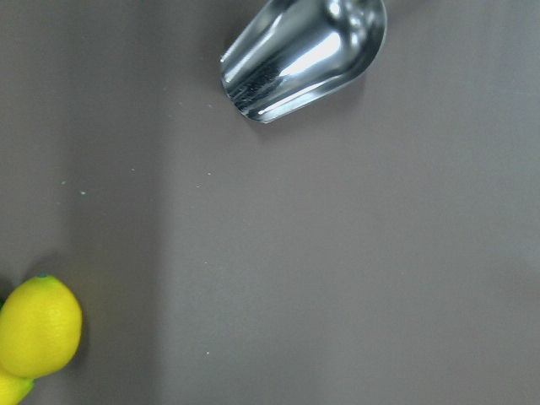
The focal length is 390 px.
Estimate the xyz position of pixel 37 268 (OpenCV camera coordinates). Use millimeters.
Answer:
(-223, 64, 371)

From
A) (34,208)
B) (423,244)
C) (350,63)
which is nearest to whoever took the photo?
(350,63)

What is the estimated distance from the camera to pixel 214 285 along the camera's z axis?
0.386 metres

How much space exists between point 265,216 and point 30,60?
0.830ft

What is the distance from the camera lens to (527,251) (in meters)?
0.405

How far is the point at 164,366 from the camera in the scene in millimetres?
395

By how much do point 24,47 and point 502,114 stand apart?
17.71 inches

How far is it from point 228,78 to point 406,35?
17.2 centimetres

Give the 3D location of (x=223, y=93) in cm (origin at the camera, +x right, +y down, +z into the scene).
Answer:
(-4.4, -10.0, 36.1)

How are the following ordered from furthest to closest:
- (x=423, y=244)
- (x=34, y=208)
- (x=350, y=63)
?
(x=423, y=244), (x=34, y=208), (x=350, y=63)

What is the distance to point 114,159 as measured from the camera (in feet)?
1.189

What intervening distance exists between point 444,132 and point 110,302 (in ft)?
1.201

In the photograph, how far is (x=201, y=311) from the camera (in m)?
0.389

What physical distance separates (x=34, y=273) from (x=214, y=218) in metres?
0.180

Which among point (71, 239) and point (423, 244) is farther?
point (423, 244)

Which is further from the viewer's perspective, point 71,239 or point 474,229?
point 474,229

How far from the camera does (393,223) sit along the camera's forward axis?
390 mm

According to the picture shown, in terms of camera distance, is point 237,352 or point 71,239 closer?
point 71,239

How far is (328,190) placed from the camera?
38.0cm

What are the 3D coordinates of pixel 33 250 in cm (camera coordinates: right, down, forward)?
(-22.5, 4.6, 36.9)

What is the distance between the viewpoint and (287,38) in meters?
0.333

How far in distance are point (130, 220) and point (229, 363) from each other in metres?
0.175

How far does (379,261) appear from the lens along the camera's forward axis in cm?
39.5
